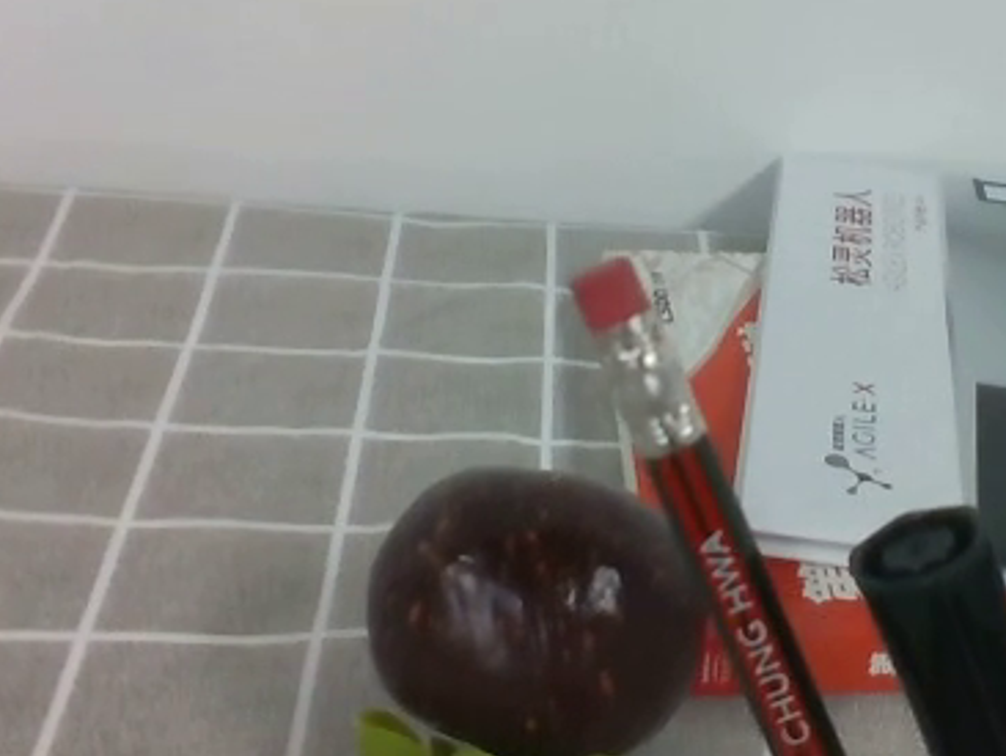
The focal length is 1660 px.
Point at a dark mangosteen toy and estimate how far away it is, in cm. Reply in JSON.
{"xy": [537, 617], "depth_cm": 30.1}
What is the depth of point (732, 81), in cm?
52.8
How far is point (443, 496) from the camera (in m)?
0.32
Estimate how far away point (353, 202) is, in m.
0.55
